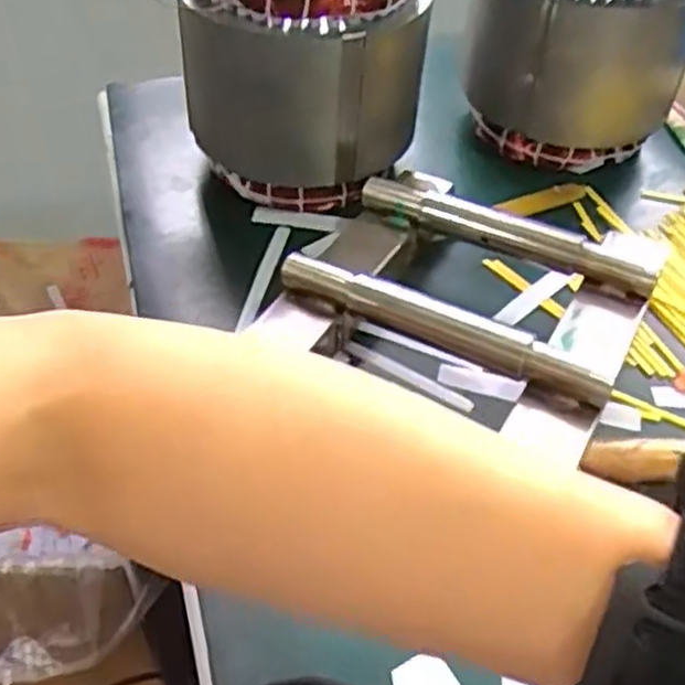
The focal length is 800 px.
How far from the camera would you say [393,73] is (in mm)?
479

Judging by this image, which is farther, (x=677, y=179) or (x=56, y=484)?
(x=677, y=179)

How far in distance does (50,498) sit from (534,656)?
125 millimetres

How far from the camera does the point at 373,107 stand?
49.2 centimetres

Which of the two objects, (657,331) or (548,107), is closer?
(657,331)

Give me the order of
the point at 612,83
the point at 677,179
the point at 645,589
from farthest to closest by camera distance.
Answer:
the point at 677,179 → the point at 612,83 → the point at 645,589

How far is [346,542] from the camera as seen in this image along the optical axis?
0.663ft

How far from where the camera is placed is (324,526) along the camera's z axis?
0.202 m

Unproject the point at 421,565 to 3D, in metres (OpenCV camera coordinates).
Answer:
(0.019, 0.054, 0.198)

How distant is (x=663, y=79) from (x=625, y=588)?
1.554ft

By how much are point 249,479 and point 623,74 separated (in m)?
0.453

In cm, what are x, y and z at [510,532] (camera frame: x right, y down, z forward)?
(3.8, 4.3, 18.6)

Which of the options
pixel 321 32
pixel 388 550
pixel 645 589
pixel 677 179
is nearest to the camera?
pixel 645 589

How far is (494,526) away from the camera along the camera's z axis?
18.6 centimetres

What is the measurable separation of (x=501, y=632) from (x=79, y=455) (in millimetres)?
112

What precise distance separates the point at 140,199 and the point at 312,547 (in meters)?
0.389

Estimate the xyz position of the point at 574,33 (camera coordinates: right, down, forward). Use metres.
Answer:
(0.151, -0.201, 0.515)

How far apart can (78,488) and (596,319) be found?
0.309 m

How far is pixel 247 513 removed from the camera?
206mm

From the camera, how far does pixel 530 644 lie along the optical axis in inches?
7.61

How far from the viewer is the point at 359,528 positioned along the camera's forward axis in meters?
0.199

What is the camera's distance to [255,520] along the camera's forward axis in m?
0.206
